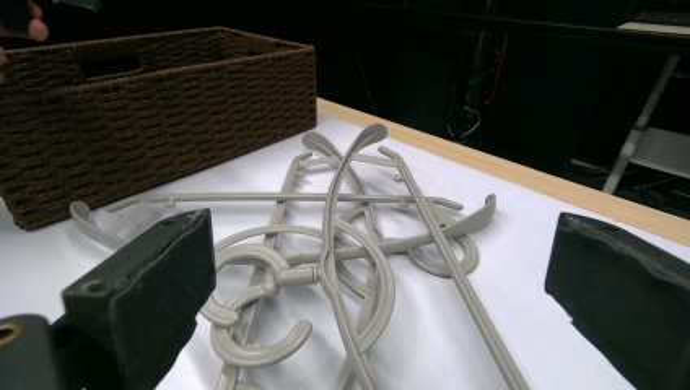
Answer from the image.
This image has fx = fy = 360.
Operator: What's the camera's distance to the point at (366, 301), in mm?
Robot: approx. 264 mm
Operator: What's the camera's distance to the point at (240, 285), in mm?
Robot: approx. 286 mm
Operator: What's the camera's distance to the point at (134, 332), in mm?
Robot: approx. 62 mm
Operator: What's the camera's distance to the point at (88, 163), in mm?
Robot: approx. 348 mm
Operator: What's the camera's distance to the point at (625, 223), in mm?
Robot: approx. 371 mm
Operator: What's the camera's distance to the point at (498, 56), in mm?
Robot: approx. 1436 mm
